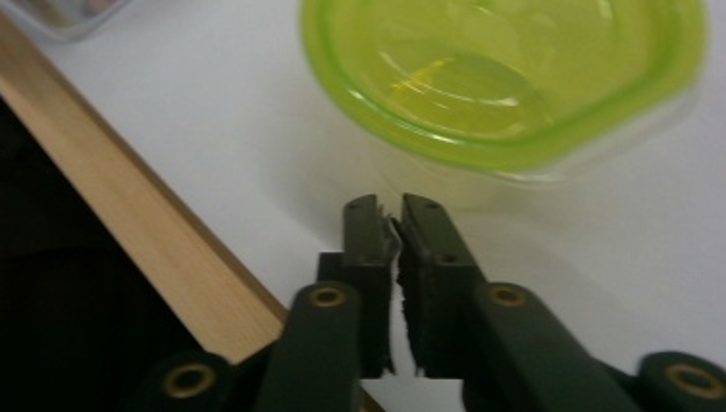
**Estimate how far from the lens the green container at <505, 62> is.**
The green container at <505, 62> sits 18.6cm from the camera.

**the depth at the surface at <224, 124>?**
The surface at <224, 124> is at a depth of 19.3cm.

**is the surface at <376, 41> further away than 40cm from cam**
No

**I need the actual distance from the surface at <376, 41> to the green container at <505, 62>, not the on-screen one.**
The direct distance between the surface at <376, 41> and the green container at <505, 62> works out to 5.8cm.

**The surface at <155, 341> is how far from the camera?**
In camera coordinates, the surface at <155, 341> has a depth of 20.6cm.

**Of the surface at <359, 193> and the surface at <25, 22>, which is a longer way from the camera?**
In this photo, of the surface at <359, 193> and the surface at <25, 22>, the more distant one is the surface at <25, 22>.

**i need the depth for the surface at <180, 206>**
Measured from the camera, the surface at <180, 206> is 19.6cm away.

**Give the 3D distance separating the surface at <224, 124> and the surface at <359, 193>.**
A straight line from the surface at <224, 124> to the surface at <359, 193> would be 7.4cm long.

